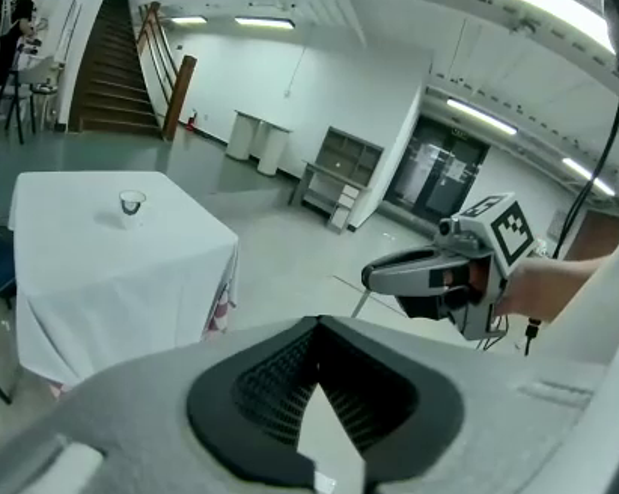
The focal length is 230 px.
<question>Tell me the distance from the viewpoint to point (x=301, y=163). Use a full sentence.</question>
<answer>Seen from the camera, point (x=301, y=163) lies at a depth of 3.34 metres.</answer>
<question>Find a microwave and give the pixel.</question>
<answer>I can't find the microwave in this picture.</answer>
